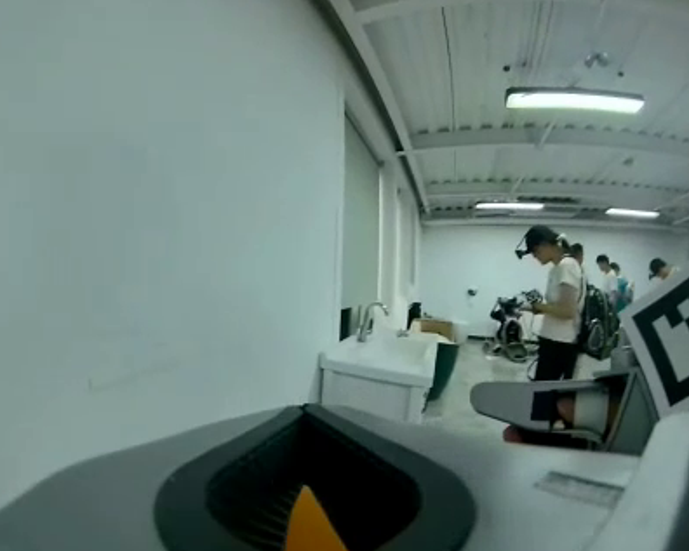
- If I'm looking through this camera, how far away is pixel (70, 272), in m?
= 0.305
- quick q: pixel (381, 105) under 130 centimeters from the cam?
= no
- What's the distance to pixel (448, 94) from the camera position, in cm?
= 210.4
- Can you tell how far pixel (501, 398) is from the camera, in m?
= 0.186
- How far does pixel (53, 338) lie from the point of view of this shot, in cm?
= 27.1
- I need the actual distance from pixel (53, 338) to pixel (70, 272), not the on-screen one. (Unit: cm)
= 12.2
